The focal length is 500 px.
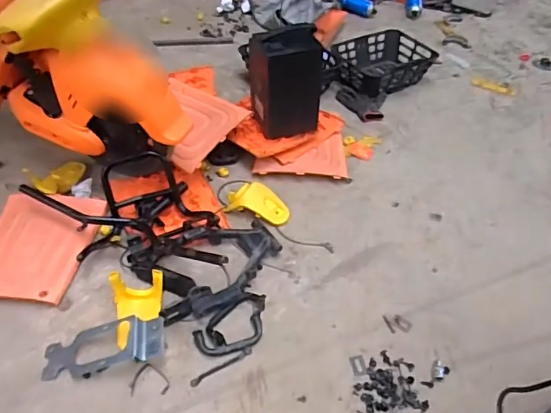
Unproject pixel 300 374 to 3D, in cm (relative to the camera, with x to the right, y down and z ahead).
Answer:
(5.1, 33.9, 100.9)

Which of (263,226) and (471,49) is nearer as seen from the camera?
(263,226)

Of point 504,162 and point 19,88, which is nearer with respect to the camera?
point 19,88

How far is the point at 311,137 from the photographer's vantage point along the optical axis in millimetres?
1472

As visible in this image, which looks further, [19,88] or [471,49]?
[471,49]

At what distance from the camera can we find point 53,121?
122.0cm

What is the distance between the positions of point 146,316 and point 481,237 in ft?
2.752

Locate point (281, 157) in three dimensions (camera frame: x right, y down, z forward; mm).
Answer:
(16, -140, 1427)

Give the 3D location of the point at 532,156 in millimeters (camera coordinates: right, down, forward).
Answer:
(775, -150, 1536)

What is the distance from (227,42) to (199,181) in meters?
0.906

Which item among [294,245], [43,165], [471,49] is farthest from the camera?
[471,49]

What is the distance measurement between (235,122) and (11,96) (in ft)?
2.002

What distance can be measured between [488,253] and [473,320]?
20.9 cm

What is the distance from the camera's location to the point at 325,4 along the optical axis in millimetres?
2089

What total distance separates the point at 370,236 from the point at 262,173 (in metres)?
0.353

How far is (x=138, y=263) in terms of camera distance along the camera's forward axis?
1.169m

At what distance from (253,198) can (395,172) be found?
1.397 feet

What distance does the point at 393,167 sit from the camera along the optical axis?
1452 millimetres

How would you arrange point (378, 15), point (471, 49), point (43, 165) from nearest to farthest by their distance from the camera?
point (43, 165)
point (471, 49)
point (378, 15)

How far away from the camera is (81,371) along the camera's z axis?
99.4 cm

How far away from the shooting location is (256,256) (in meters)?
1.184

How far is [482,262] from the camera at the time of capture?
1214 mm

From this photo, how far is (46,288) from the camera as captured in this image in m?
1.120
